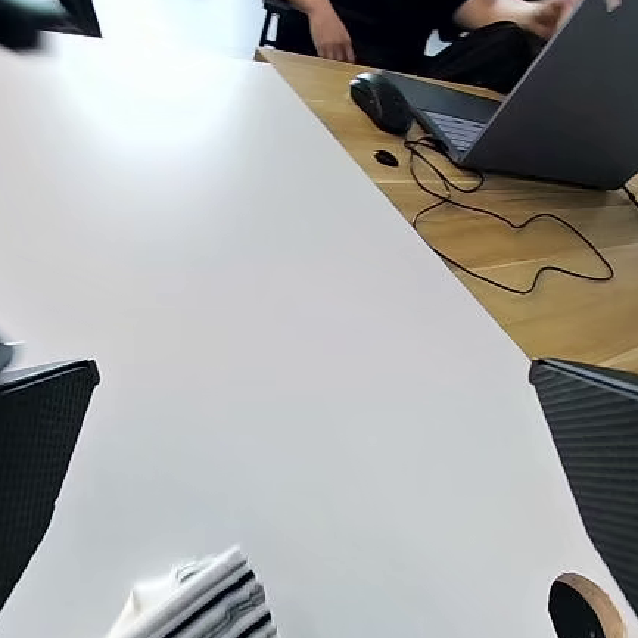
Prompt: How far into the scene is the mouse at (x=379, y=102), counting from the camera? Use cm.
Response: Roughly 53.0 centimeters from the viewpoint.

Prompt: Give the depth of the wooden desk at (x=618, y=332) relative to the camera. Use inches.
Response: I'd estimate 17.5 inches.

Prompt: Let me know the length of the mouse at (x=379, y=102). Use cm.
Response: 9.6 centimeters end to end.

